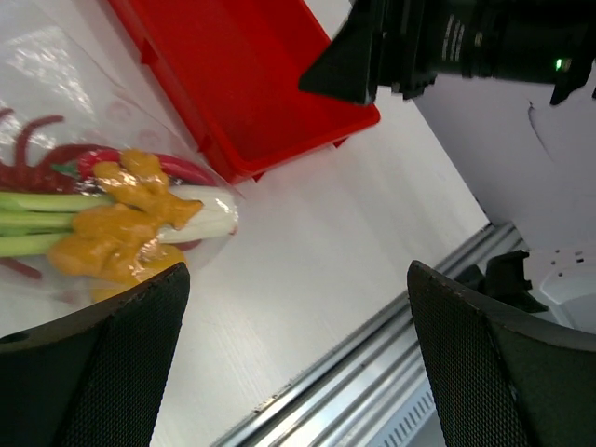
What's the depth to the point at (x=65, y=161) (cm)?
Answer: 35.6 centimetres
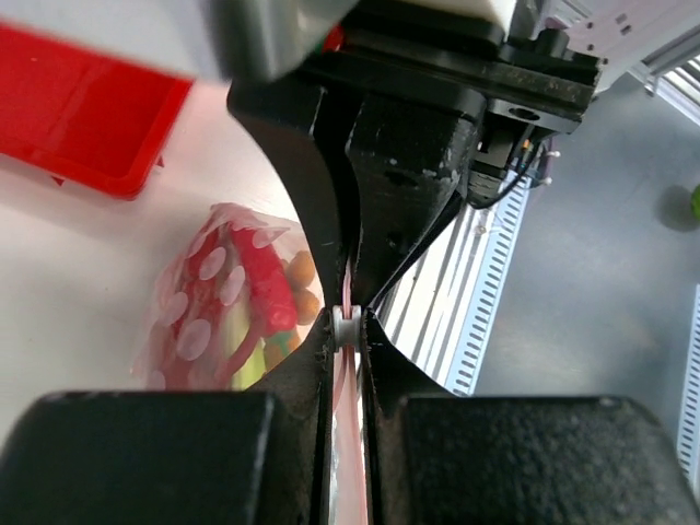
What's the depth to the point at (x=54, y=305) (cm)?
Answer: 36.4 centimetres
